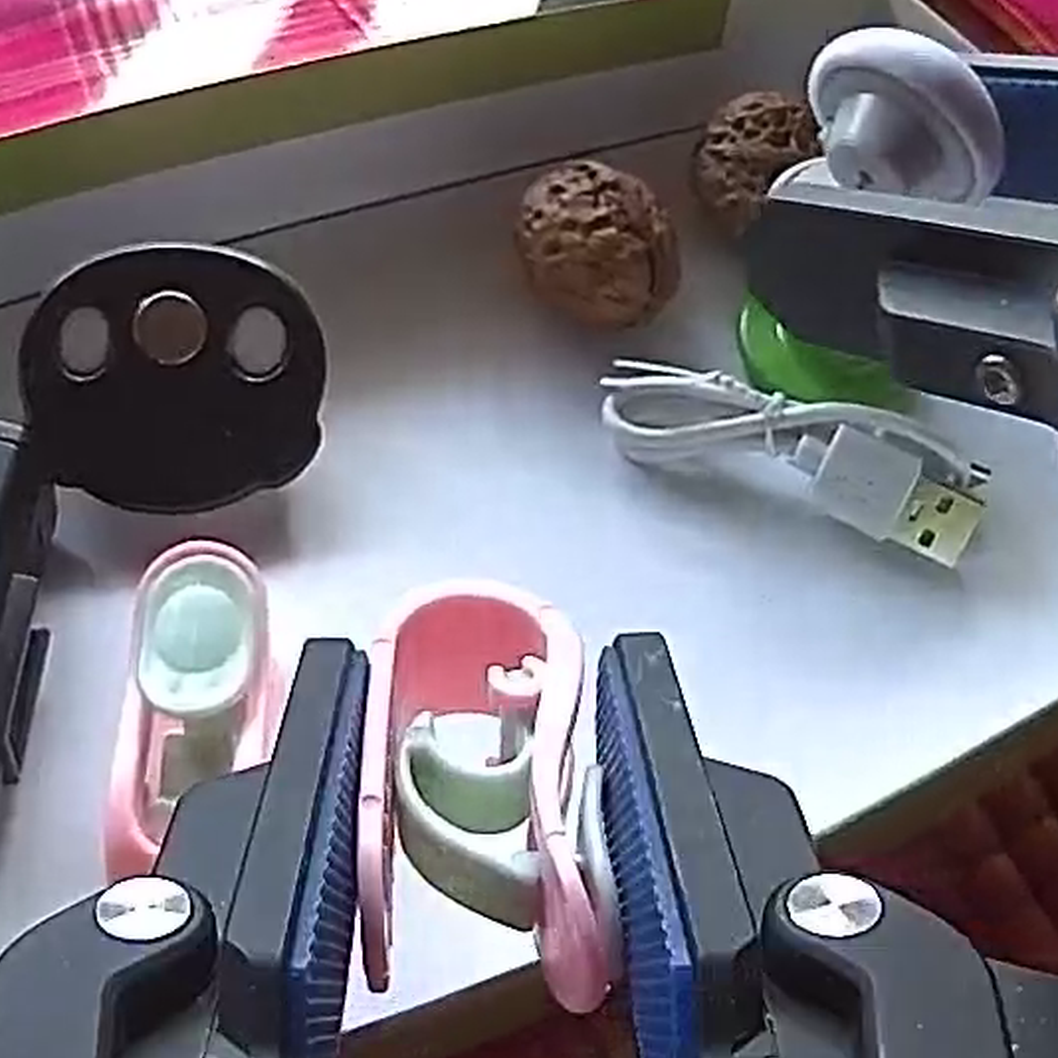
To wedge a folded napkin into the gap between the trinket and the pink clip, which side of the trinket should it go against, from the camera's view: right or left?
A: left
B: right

A

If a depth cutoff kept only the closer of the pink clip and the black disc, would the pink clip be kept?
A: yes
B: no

A

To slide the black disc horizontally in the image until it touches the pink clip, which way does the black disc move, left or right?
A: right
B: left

A

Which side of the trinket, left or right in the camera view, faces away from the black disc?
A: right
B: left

A

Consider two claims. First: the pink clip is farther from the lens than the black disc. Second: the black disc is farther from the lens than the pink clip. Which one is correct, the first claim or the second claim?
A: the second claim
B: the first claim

A

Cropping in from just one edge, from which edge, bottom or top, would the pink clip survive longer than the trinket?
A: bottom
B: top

B

